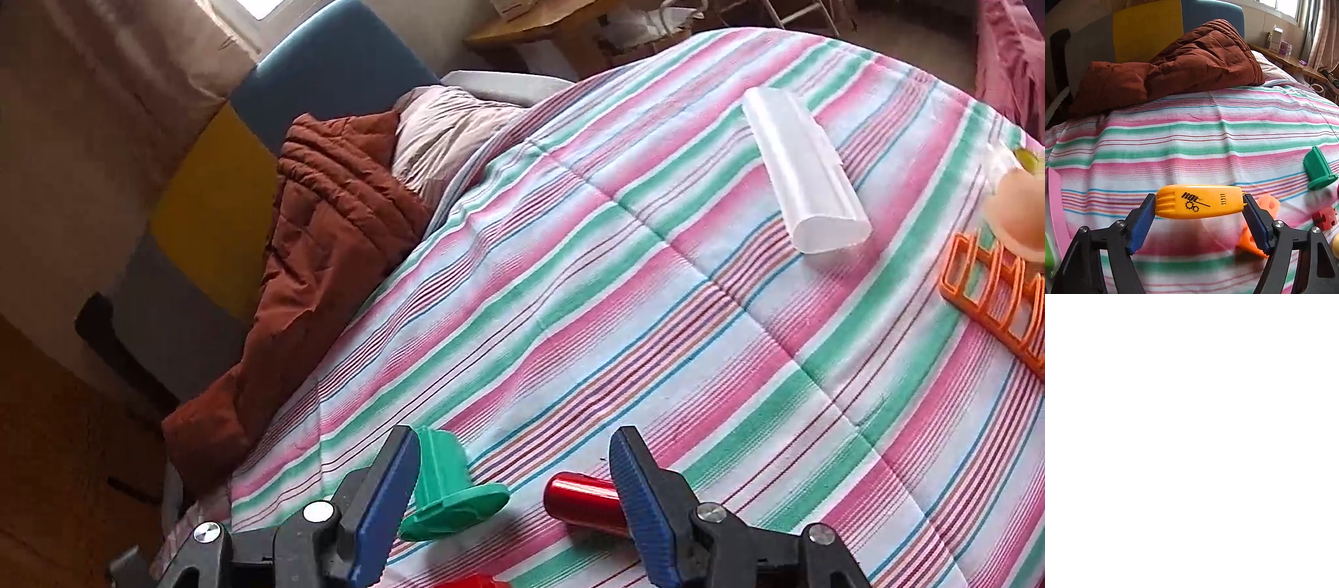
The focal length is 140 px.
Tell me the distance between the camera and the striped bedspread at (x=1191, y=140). About 0.192 m.
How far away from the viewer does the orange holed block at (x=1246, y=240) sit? About 0.095 m.
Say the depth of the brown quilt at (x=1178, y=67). About 0.235 m.
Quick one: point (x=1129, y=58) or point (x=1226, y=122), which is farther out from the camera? Point (x=1129, y=58).
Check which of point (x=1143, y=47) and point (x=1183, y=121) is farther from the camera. Point (x=1143, y=47).
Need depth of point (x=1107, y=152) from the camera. About 0.174 m.
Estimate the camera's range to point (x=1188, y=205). About 0.086 m.
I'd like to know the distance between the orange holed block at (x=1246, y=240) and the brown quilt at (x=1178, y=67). About 0.282 m.
